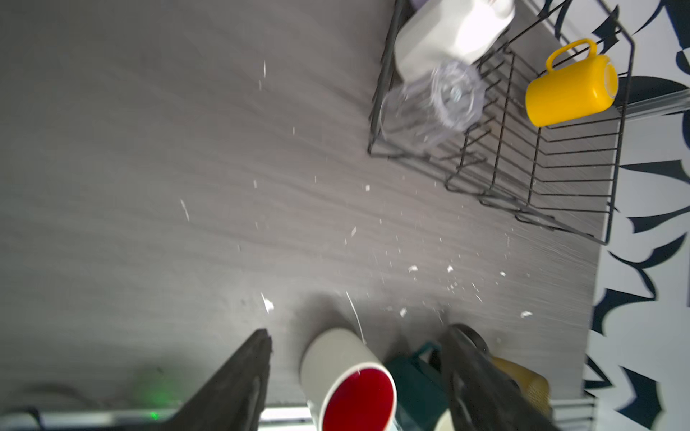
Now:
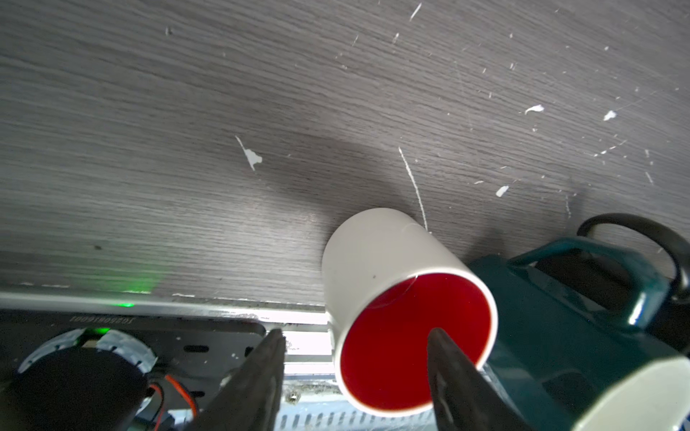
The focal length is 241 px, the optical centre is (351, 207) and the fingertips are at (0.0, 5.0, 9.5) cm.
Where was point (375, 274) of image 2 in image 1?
[333, 372]
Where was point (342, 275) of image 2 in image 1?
[315, 375]
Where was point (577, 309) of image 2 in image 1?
[440, 386]
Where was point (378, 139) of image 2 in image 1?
[336, 290]
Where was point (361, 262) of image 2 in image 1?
[325, 364]
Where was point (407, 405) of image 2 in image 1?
out of view
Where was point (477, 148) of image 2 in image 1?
[387, 290]
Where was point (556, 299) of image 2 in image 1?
[431, 380]
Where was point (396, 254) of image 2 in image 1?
[347, 358]
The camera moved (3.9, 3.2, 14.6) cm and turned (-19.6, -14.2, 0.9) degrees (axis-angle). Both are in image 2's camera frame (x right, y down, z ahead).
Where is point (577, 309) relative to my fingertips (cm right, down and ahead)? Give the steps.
Match in image 1: (440, 386)
Lens distortion: small
Corrected for the turn = (440, 386) rotated by (19.6, 14.2, -0.9) degrees = (495, 292)
Shift in x = 495 − 577 = -82 px
Pixels from centre = 495 − 351 = 144 px
Depth = (focal length × move right − pixels from centre × move ahead) ÷ shift = (241 × 3.9 − 144 × 14.6) ÷ (-82) = (939.9 − 2102.4) ÷ (-82) = -1162.5 ÷ (-82) = 14.2 cm
Right of the camera ≈ 13.4 cm
Down from the camera ≈ 5.6 cm
From the fingertips = (right, down, depth) − fingertips = (13.4, 5.6, 14.2) − (0.0, 5.0, 9.5) = (13.4, 0.6, 4.7) cm
Would closing now pinch that exact spot? no
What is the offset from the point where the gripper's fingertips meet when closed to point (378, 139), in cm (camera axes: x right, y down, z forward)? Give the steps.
Match in image 1: (336, 290)
Lens distortion: small, but non-square pixels can throw off triangulation
Depth by eye ≈ 15.4 cm
Right of the camera ≈ 1.7 cm
Down from the camera ≈ -4.1 cm
From the fingertips = (right, down, depth) − fingertips = (1.7, -4.1, 15.4) − (0.0, 5.0, 9.5) = (1.7, -9.1, 5.9) cm
Would closing now pinch that exact spot? no
